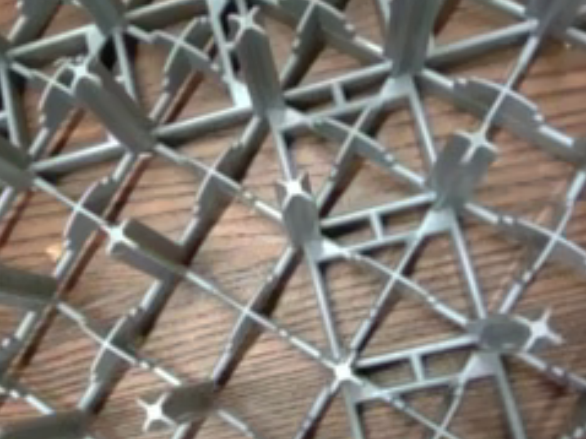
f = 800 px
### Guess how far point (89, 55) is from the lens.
approx. 32.5 centimeters

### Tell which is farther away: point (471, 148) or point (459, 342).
point (459, 342)

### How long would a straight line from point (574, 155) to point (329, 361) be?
approx. 11.4 centimeters

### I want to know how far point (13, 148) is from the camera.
approx. 29.7 centimeters

